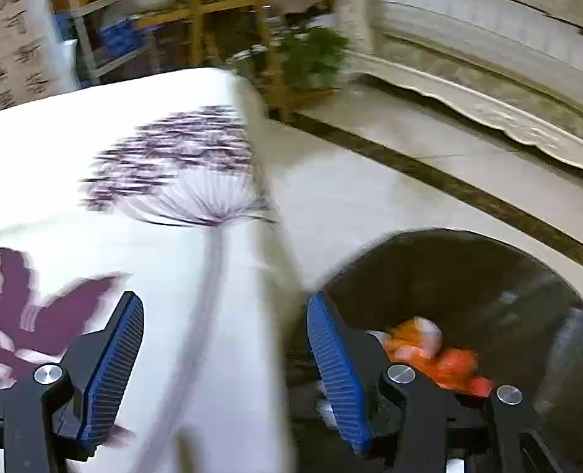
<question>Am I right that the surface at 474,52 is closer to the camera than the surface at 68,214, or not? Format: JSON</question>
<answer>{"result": false}</answer>
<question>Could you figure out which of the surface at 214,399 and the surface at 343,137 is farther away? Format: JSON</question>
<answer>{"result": "surface at 343,137"}</answer>
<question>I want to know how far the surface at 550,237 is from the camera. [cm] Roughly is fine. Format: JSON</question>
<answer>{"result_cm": 100}</answer>
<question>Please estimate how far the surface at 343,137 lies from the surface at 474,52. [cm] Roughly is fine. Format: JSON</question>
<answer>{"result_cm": 57}</answer>
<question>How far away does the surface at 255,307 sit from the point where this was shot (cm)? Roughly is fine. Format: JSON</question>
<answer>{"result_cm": 17}</answer>
